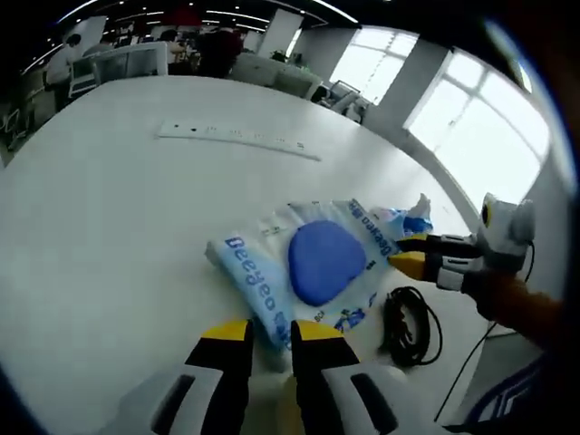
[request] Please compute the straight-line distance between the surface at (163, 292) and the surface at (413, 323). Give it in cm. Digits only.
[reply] 27.6
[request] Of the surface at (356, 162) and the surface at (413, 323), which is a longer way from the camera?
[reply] surface at (356, 162)
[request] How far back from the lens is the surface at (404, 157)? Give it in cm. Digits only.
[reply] 65.3
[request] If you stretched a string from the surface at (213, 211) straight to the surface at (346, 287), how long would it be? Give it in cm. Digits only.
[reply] 15.4
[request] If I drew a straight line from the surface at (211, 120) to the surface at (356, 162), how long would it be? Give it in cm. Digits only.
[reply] 31.4
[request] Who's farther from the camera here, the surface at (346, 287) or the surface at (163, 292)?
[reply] surface at (346, 287)
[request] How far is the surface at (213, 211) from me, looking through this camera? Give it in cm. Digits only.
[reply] 18.8
